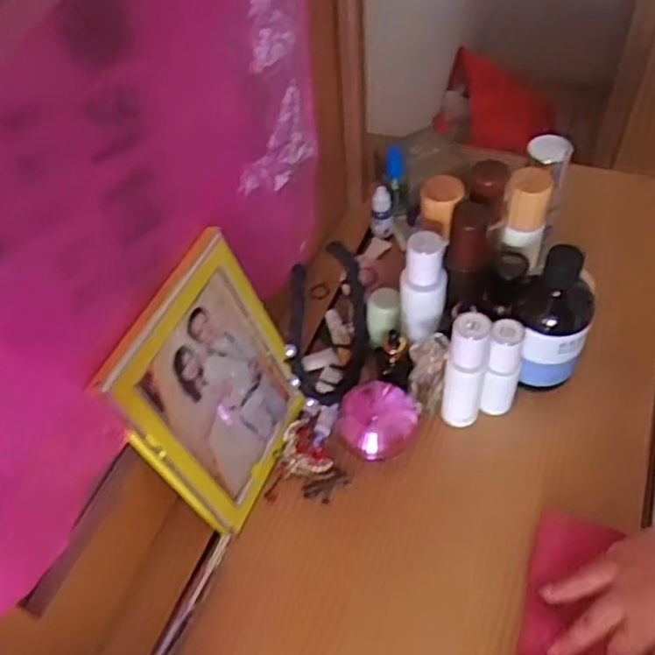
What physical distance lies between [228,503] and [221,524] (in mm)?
20

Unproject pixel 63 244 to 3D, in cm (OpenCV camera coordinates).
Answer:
(-15.4, -4.8, 37.9)

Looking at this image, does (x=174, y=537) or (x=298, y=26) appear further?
(x=174, y=537)

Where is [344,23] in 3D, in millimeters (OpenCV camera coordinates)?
(17, -310, 663)

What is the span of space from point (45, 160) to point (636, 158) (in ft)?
4.286

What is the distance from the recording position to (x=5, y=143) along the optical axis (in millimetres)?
329

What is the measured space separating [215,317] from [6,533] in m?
0.264

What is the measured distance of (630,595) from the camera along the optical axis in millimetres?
458

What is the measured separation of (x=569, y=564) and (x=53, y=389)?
422 millimetres

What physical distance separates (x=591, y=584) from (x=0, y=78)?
512mm

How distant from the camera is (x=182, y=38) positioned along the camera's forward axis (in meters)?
0.481

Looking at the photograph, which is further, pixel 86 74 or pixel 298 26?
pixel 298 26

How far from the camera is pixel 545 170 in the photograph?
0.610 meters

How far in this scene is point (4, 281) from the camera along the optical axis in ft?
1.111

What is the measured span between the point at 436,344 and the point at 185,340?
0.767ft

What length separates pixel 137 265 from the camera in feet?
1.462

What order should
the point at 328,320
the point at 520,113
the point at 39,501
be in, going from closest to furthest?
1. the point at 39,501
2. the point at 328,320
3. the point at 520,113

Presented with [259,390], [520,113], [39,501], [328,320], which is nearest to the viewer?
[39,501]

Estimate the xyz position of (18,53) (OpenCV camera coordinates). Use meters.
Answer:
(-0.150, -0.133, 0.315)

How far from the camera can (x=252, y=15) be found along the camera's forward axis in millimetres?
478

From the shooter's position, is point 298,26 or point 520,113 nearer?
point 298,26

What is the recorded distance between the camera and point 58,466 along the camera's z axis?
383 mm

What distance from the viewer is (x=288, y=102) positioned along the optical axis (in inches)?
20.45
